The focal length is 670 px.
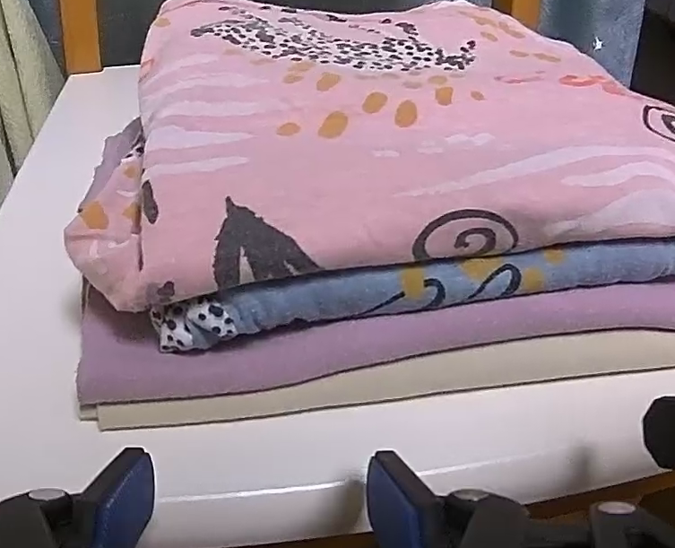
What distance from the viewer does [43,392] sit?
0.191 meters

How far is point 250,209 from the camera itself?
0.593ft

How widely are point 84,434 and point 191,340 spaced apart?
1.66 inches

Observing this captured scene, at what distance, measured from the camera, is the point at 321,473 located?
0.179m

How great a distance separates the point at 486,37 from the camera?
0.983ft

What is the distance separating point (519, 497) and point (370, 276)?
0.081 meters

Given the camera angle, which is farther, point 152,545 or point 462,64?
point 462,64

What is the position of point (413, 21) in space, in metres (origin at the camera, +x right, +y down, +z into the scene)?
(0.037, -0.118, 0.296)

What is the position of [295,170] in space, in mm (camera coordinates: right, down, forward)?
(-12, -30, 192)

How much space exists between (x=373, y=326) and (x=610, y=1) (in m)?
0.737

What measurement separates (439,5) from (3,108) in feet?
1.485

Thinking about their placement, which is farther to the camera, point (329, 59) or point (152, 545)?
point (329, 59)

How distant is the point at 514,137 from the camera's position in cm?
21.1

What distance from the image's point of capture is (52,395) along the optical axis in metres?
0.190

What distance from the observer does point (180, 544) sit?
0.553 feet

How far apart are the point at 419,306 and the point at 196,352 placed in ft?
0.220

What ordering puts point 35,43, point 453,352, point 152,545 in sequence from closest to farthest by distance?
point 152,545, point 453,352, point 35,43

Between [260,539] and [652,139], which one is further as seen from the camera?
[652,139]

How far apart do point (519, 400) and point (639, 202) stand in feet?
0.248

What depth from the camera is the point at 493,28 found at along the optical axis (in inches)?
12.05

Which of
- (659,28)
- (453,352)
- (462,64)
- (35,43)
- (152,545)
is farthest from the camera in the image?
(659,28)

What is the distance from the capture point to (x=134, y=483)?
0.383ft

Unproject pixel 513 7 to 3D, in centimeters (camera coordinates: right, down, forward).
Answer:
(14.7, -21.7, 50.3)
